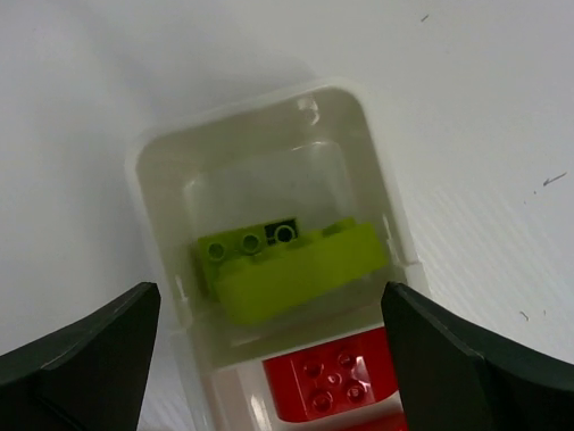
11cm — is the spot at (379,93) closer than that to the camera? no
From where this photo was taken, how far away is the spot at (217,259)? The distance from the camera to the spot at (217,259) comes out to 20.5cm.
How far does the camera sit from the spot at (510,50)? The depth of the spot at (510,50) is 23.2cm.
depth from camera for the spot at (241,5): The camera sees the spot at (241,5) at a depth of 23.3cm.
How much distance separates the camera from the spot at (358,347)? The range from the camera to the spot at (358,347) is 20.3cm.
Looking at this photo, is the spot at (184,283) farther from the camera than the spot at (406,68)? no
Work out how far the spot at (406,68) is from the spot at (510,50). Between the spot at (406,68) and the spot at (510,50), the distance is 5.4cm.
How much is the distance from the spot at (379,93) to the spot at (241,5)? Between the spot at (379,93) and the spot at (241,5), the distance is 8.4cm.
